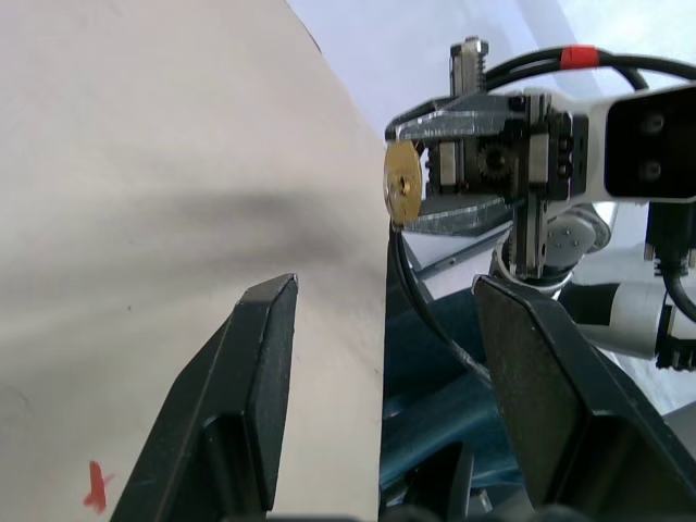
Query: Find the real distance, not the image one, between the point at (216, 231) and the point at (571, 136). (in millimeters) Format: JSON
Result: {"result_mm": 185}
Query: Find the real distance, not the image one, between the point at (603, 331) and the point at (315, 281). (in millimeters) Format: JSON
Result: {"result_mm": 247}
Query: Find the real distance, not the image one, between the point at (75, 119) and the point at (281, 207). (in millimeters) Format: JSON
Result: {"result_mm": 147}
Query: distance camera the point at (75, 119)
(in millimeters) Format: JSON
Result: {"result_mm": 197}
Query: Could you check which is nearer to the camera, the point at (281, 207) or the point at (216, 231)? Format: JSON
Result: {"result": "point at (216, 231)"}
